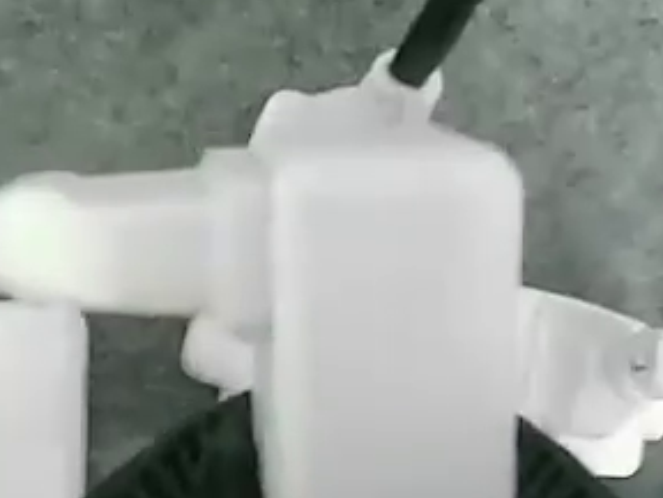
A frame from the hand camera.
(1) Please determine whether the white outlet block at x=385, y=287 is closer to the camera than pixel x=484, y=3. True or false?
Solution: true
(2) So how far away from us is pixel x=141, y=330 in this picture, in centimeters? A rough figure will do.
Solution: Roughly 18 centimeters.
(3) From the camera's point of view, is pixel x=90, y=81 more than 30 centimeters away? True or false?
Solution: false
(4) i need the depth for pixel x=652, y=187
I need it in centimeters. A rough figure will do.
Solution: I'd estimate 21 centimeters.
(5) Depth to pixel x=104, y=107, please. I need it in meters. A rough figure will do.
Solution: Roughly 0.19 meters from the viewpoint.
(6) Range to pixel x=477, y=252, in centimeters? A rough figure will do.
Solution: Around 10 centimeters.
